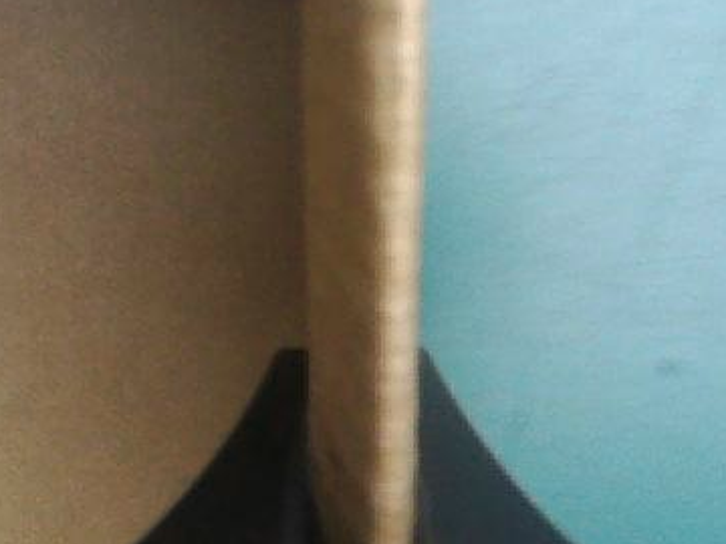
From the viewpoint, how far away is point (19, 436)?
192mm

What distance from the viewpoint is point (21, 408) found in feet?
0.626

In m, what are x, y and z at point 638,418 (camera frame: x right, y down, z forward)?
(0.065, 0.034, 0.246)

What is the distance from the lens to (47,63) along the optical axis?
0.169 meters

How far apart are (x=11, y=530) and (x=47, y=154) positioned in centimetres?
7.4

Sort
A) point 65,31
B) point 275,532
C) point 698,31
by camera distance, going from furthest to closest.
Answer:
point 698,31
point 65,31
point 275,532

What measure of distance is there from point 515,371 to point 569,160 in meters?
0.052

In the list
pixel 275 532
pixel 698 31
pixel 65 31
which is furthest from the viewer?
pixel 698 31

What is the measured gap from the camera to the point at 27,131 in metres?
0.174

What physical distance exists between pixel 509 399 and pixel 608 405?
0.077 ft

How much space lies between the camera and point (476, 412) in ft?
0.801

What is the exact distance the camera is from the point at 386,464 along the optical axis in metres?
0.086

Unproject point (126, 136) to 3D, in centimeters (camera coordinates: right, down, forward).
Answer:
(-4.2, -2.4, 17.3)

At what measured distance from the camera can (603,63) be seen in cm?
22.5

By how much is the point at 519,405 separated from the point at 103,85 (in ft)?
0.420

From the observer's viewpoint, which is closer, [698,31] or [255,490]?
[255,490]

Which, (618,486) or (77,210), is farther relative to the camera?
(618,486)

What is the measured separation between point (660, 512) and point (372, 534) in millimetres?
182

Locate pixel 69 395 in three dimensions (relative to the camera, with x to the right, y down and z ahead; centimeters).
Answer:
(-5.5, 2.3, 19.0)

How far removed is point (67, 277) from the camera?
18.3cm

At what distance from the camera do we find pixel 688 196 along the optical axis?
23.3 centimetres
